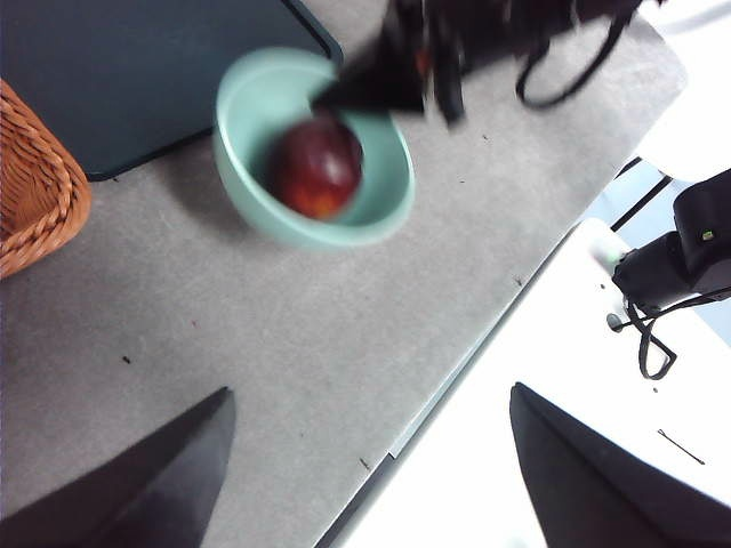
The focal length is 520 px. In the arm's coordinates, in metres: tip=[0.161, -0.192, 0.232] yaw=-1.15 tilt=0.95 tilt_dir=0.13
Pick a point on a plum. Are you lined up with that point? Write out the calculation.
Plum: pixel (318, 168)
Where the gripper would land if lowered vertically: (233, 508)
Error right in the image ≈ 0.012 m
Error up in the image ≈ 0.184 m
Image right, in the arm's axes = (cos(yaw), sin(yaw)) = (cos(-1.15), sin(-1.15)) = (0.408, -0.913)
Image up, in the arm's axes = (-sin(yaw), cos(yaw)) = (0.913, 0.408)
Move = error right × image right + error up × image up = 0.012 × (0.408, -0.913) + 0.184 × (0.913, 0.408) = (0.173, 0.064) m
Target = tip + move = (0.161, -0.192) + (0.173, 0.064) = (0.334, -0.128) m
Distance to move = √(0.173² + 0.064²) = 0.184 m
Lined up (within 0.02 m)? 0.184 ≥ 0.02, so no
